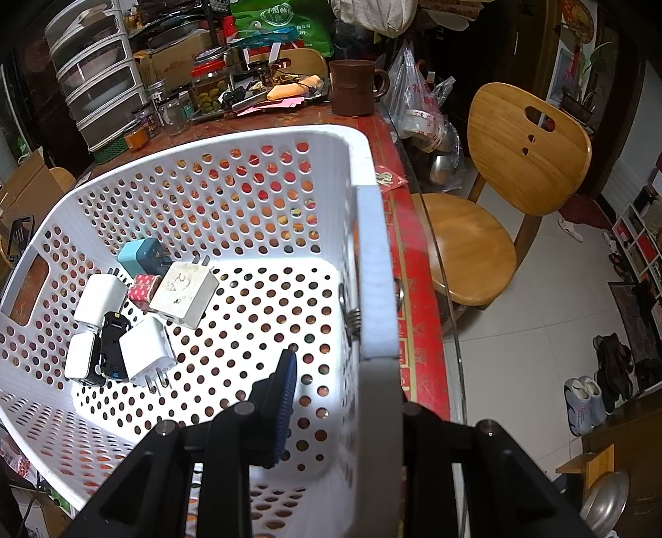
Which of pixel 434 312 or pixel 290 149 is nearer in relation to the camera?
pixel 290 149

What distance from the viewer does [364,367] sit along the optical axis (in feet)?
0.203

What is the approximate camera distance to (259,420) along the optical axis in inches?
2.92

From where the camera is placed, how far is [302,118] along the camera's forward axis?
0.473 metres

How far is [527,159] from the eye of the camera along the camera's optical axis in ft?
1.878

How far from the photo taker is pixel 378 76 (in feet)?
1.458

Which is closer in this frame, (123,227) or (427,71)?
(123,227)

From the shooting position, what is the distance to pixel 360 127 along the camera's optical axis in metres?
0.434

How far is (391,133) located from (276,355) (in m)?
0.422

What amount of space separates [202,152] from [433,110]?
756 millimetres

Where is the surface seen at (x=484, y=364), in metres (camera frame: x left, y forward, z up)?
(-0.622, 0.884, -0.370)

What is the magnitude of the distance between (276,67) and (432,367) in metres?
1.120

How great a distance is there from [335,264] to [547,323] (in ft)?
4.311

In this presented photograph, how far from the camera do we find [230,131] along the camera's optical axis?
0.470 metres

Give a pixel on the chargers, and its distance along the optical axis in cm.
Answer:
(145, 347), 16.3 cm

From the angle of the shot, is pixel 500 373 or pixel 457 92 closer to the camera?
pixel 457 92

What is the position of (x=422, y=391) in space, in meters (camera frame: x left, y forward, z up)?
(-0.069, 0.174, -0.090)

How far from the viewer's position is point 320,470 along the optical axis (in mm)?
134
